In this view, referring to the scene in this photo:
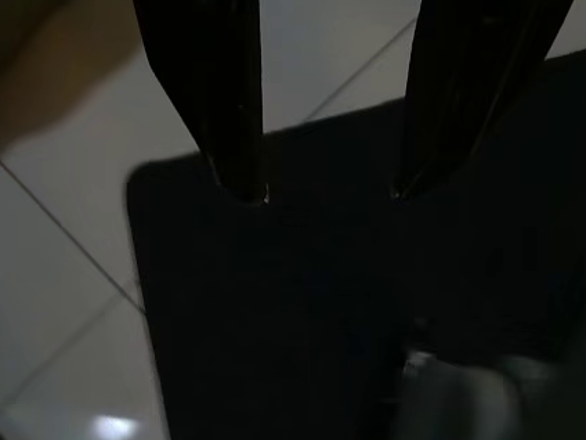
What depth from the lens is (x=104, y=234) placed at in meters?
0.740

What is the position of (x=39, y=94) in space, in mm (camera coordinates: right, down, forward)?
(-372, -183, 835)

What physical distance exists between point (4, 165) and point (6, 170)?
11 mm

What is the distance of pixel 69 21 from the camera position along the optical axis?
0.863 metres

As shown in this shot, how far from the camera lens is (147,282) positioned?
700 mm

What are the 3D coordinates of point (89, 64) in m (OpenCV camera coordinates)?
(-0.300, -0.229, 0.843)

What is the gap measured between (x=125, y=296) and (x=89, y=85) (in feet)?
1.102

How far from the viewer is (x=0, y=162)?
2.650 feet

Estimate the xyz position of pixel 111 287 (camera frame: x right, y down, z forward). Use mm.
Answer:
(-227, 84, 700)

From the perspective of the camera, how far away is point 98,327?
2.220 ft

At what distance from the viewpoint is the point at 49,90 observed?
83.5cm

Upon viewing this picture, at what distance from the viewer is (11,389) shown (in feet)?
2.152

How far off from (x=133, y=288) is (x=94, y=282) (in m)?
0.052

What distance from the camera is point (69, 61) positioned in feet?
2.777

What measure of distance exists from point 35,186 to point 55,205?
4.8cm

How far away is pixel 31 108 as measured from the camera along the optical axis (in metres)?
0.829
